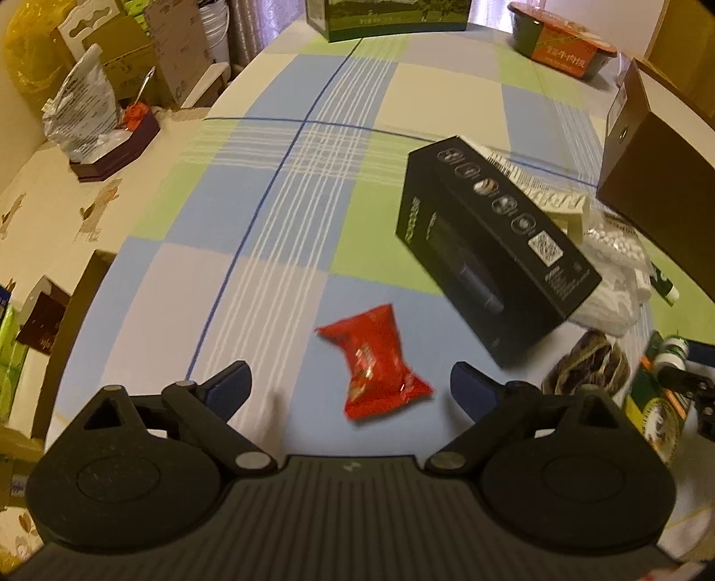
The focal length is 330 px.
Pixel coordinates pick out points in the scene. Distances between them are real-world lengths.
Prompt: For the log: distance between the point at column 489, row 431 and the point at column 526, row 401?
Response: 0.021 m

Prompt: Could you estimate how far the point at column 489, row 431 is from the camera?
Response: 0.070 m

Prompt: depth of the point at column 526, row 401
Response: 0.083 m

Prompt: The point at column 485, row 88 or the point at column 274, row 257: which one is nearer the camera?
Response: the point at column 274, row 257

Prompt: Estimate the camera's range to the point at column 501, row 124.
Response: 0.317 m

